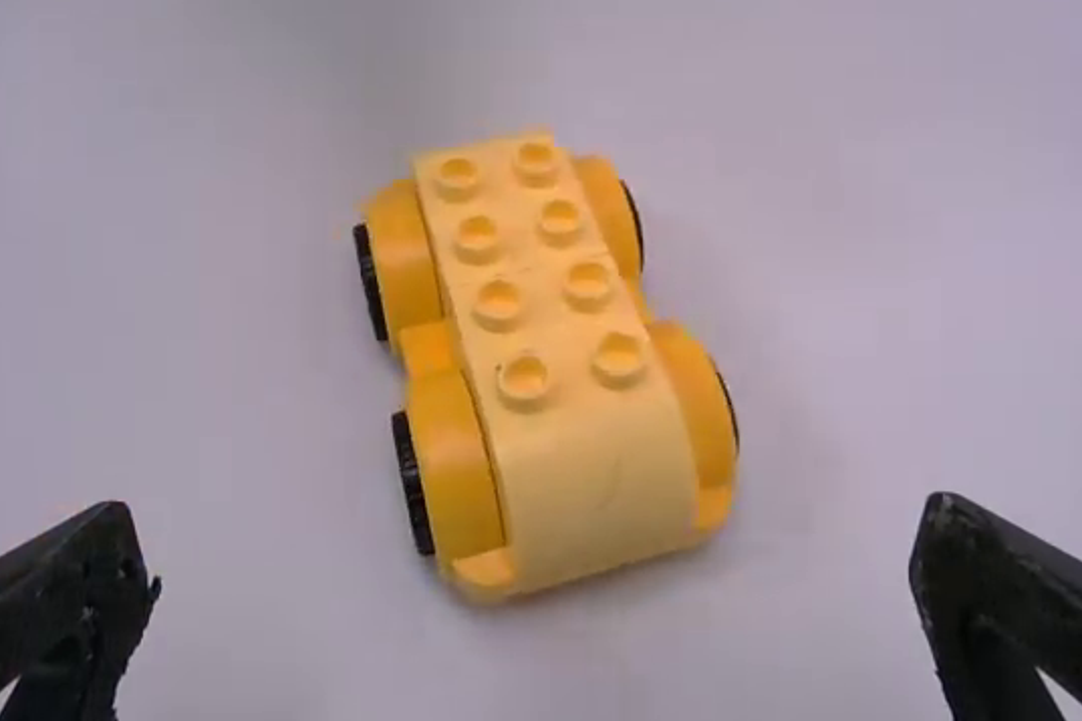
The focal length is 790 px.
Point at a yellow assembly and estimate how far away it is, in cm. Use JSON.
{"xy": [565, 429], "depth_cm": 12.6}
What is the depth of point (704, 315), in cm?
18.6
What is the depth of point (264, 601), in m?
0.144
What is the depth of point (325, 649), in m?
0.139
